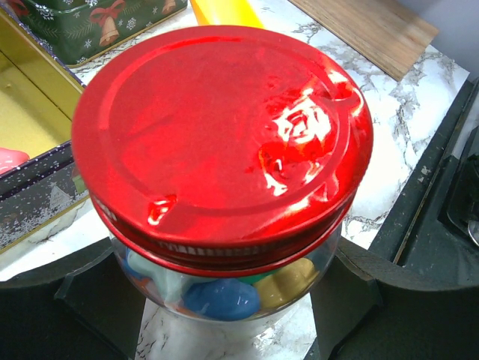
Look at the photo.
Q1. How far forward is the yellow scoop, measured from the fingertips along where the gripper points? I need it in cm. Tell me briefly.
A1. 17.8 centimetres ahead.

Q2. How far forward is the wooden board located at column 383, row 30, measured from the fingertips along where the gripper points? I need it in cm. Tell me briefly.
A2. 36.4 centimetres ahead.

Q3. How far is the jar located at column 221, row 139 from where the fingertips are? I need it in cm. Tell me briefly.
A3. Something like 9.5 centimetres.

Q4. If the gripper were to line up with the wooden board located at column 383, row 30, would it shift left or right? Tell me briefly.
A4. For the wooden board located at column 383, row 30, it's right.

